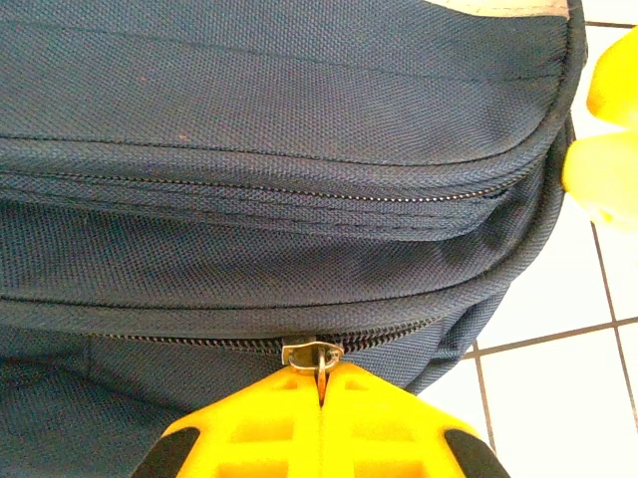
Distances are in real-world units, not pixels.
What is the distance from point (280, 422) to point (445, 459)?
0.03 metres

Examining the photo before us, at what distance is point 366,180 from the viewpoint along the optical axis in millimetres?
83

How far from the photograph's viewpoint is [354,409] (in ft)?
0.23

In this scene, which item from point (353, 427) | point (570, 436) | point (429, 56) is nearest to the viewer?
point (353, 427)

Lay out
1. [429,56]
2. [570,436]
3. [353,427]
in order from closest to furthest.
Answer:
[353,427] < [429,56] < [570,436]

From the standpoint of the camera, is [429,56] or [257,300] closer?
[257,300]

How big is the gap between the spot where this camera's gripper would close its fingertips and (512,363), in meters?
0.16

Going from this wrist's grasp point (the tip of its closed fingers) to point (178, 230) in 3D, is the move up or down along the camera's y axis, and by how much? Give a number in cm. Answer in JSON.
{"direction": "up", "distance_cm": 3.7}

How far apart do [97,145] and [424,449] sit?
7.8cm

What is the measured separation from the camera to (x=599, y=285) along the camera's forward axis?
236 mm

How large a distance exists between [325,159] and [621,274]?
248 millimetres

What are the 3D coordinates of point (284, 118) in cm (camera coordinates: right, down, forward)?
(-0.7, -2.7, 8.6)

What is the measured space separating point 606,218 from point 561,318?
0.14m

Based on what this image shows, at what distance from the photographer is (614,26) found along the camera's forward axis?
0.902ft

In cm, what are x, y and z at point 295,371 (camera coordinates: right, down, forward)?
(-0.5, 2.8, 8.5)

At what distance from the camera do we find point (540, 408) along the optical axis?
212 millimetres

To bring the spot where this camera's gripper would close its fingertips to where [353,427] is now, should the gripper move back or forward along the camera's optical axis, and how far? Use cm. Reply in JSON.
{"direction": "back", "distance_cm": 2.4}

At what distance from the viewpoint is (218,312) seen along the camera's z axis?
8.3 cm

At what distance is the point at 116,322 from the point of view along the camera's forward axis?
0.08m

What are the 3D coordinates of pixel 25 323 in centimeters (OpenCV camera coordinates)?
(-6.3, 1.8, 8.4)

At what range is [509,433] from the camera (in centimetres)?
20.5

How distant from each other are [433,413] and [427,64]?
8.5 cm

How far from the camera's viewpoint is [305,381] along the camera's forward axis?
8.2 centimetres

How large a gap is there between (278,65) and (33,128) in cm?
5.1

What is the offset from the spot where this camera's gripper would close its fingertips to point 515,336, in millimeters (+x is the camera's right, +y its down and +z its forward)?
(108, 18, 121)

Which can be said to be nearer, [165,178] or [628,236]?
[165,178]

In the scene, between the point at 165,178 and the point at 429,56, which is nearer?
the point at 165,178
